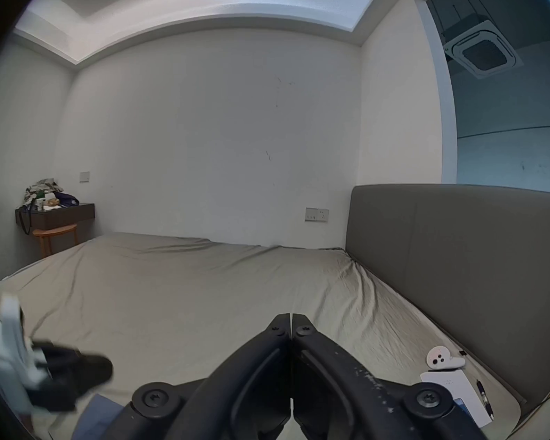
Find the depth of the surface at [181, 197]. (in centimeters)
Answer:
about 139.5 centimeters
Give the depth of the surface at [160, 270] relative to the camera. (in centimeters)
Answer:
about 84.4 centimeters
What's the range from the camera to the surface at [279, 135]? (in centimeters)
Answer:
about 135.6 centimeters
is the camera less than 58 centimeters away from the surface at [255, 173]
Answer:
nope
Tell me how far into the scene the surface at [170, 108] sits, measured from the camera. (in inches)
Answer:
about 50.8 inches
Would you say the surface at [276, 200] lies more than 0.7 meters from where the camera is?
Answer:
yep
